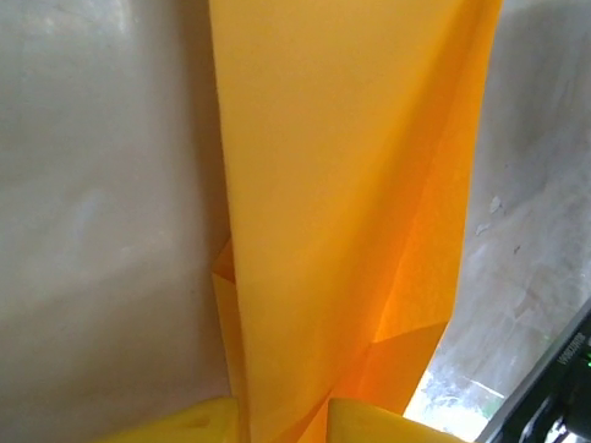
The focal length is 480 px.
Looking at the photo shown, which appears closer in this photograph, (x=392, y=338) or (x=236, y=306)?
(x=236, y=306)

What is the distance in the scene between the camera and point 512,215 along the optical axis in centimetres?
19.2

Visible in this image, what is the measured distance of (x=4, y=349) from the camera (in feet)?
0.211

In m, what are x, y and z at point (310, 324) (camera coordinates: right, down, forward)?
(0.003, 0.020, 0.092)

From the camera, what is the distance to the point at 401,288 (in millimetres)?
114

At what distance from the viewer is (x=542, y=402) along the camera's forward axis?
31.7 cm

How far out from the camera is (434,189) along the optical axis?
0.113 metres

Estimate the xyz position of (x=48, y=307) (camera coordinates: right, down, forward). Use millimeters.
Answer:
(-36, 12, 67)

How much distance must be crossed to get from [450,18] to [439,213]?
4.2 centimetres

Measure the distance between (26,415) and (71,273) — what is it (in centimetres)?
2.3

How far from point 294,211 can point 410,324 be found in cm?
5.1

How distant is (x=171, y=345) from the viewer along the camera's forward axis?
0.086 meters

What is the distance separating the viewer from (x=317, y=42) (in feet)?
0.249

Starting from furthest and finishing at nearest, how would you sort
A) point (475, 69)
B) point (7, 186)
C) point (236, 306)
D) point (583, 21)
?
1. point (583, 21)
2. point (475, 69)
3. point (236, 306)
4. point (7, 186)

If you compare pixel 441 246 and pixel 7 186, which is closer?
pixel 7 186

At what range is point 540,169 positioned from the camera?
0.656ft

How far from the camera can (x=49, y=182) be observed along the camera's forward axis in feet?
0.207

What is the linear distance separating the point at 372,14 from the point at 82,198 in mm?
55

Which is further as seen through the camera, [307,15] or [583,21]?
[583,21]

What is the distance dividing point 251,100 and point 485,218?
0.414 feet

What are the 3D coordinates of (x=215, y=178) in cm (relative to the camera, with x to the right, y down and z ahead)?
(-1.4, -0.7, 8.3)

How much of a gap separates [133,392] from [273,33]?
64mm

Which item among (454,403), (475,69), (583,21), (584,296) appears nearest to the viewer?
(475,69)
